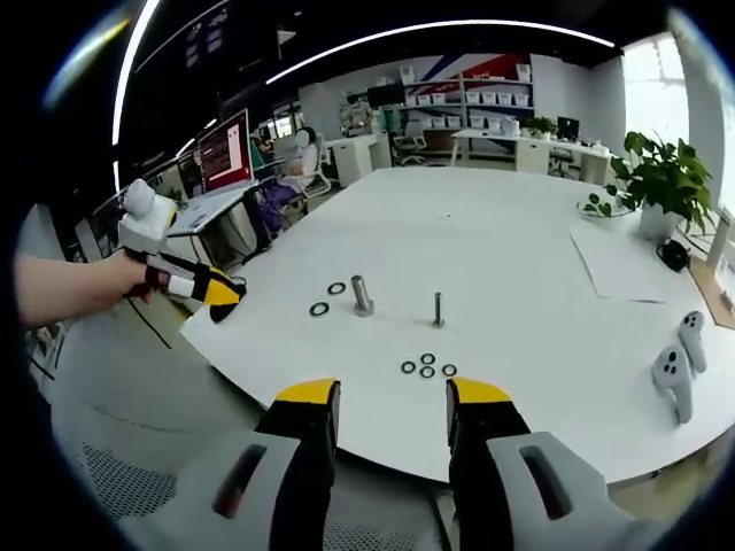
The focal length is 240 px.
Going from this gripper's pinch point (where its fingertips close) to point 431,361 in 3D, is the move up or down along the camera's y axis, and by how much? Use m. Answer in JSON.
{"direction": "down", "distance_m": 0.056}

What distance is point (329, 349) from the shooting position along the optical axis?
34.0cm

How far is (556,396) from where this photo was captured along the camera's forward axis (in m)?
0.213

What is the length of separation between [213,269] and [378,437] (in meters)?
0.307

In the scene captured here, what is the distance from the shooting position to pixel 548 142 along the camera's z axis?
2130 millimetres

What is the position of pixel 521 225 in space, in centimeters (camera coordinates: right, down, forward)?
(35.3, -12.8, 54.1)

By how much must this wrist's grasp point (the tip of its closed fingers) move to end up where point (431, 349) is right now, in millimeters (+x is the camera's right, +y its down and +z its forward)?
(53, 45, 187)

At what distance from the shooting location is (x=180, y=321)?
5.329ft

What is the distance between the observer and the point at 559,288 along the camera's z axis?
351 mm

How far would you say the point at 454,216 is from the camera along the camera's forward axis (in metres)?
0.629

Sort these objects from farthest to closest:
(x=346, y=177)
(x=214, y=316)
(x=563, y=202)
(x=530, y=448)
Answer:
(x=346, y=177)
(x=563, y=202)
(x=214, y=316)
(x=530, y=448)

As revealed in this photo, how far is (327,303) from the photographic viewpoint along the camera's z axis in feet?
1.394

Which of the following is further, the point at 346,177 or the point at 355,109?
the point at 355,109

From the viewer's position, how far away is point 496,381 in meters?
0.254

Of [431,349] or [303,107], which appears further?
[303,107]

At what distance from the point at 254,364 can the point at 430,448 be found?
0.287m

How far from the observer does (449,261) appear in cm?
46.8

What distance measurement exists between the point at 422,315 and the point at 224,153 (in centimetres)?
81.7

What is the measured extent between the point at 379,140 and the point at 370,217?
383.9 cm

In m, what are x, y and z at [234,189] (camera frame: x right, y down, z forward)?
(-0.490, -0.282, 0.654)

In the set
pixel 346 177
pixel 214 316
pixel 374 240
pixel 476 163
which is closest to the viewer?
pixel 214 316

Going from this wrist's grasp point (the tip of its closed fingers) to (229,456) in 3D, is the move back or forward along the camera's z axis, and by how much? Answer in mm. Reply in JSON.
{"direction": "back", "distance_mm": 84}

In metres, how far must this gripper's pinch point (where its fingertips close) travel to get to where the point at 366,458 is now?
0.165

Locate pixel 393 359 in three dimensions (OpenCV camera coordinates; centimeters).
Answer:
(1.3, 11.2, 31.1)

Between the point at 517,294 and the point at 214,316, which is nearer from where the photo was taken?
the point at 517,294

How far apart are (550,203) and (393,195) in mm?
553

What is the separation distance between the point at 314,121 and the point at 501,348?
22.595 feet
